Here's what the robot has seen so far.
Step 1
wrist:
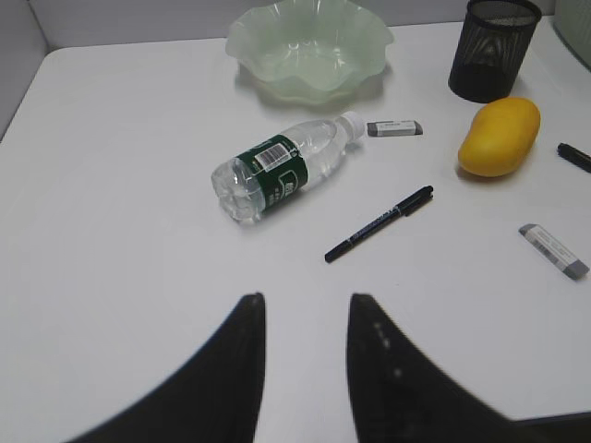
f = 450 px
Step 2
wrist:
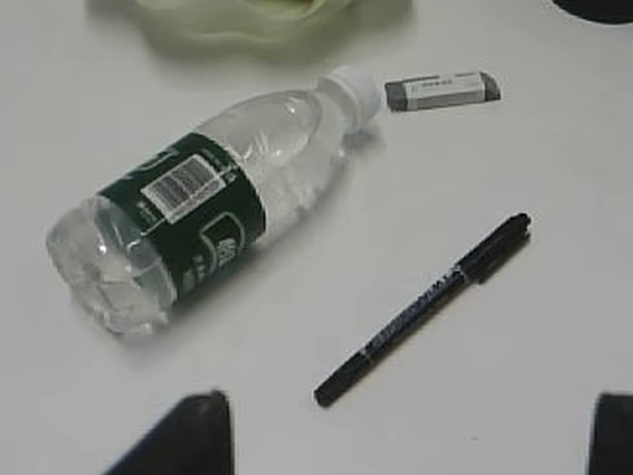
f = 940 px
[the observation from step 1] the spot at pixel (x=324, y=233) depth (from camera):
0.433 metres
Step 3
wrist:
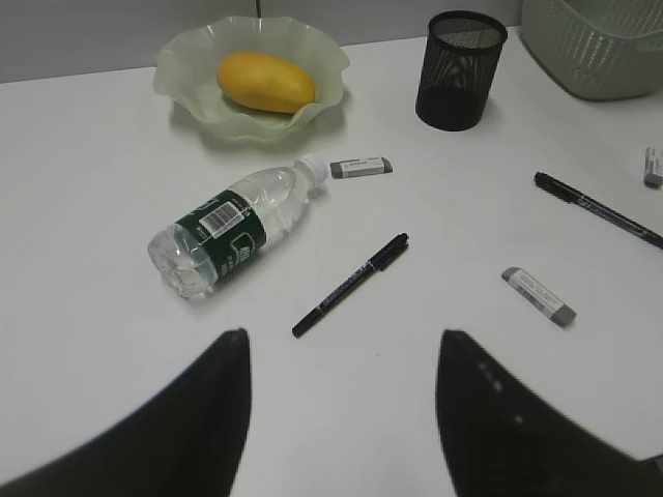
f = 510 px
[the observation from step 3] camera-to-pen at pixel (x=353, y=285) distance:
0.423 metres
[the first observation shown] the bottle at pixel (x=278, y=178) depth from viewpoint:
0.421 metres
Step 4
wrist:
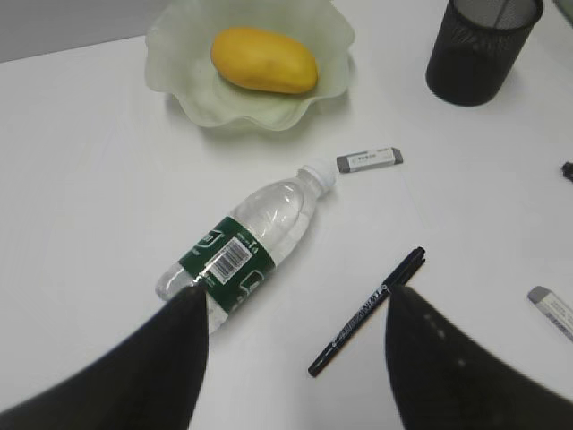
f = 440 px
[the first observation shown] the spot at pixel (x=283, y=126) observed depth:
0.541 metres
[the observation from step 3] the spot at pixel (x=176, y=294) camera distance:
0.422 metres
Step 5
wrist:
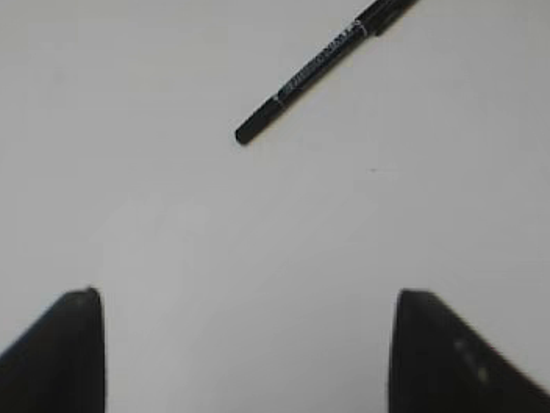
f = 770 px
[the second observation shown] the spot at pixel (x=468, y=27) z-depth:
0.556 metres
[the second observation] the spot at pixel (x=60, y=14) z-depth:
0.574 metres
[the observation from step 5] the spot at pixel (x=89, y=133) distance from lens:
0.376 metres
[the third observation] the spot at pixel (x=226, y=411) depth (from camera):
0.098 metres
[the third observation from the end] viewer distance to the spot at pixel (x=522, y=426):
0.078 metres
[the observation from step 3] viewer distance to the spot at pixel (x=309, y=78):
0.569 metres
